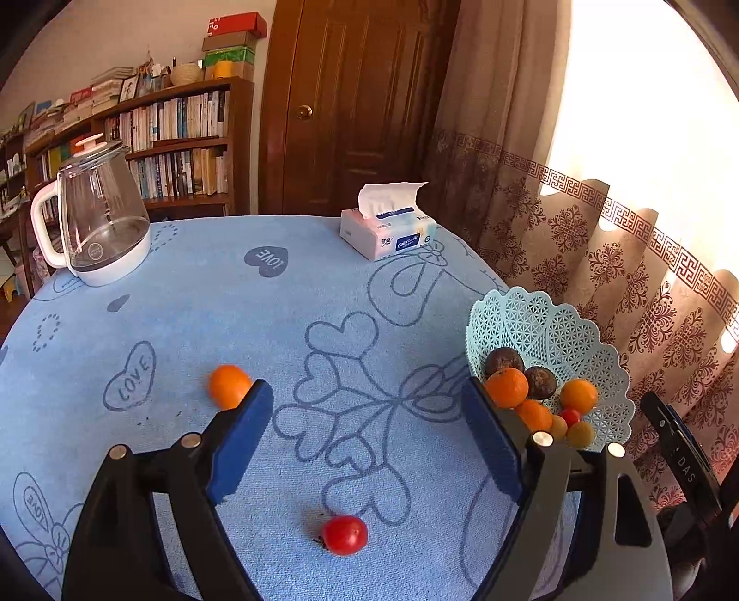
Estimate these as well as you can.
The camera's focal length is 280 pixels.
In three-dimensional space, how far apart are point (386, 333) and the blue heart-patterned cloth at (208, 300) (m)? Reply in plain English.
Looks like 0.203 meters.

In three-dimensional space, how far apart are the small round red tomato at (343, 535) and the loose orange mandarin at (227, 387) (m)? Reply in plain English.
Looks like 0.130 meters.

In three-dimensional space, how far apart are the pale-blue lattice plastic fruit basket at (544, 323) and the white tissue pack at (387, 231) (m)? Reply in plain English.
Looks like 0.240 meters.

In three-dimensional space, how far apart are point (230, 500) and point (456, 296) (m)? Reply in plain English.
Looks like 0.333 meters.

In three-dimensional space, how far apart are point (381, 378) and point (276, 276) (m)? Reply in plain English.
Looks like 0.185 meters.

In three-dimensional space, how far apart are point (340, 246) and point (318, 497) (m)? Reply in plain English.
Looks like 0.338 meters.

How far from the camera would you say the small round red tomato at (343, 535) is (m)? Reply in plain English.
Roughly 0.126 meters from the viewpoint.

